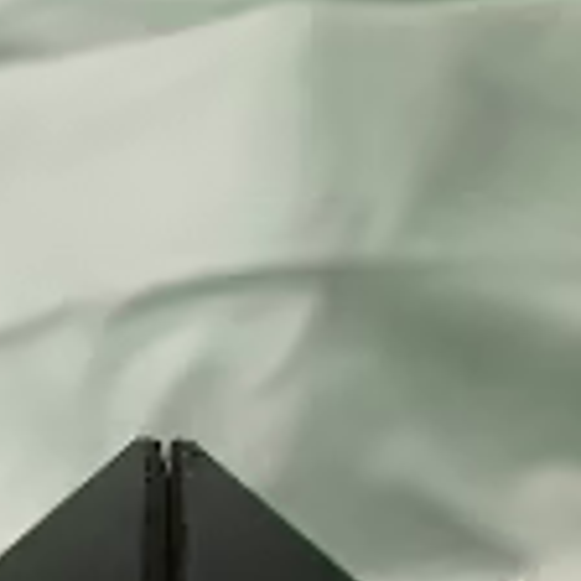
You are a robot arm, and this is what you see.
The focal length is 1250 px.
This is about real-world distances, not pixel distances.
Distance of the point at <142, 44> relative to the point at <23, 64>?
0.030 meters

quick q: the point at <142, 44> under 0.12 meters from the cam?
no

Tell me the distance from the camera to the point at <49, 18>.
0.243 meters

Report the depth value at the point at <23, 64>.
0.242 meters

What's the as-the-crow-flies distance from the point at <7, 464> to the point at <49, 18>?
0.097 meters

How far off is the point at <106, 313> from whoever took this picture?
0.277 meters

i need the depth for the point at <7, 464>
0.269 meters

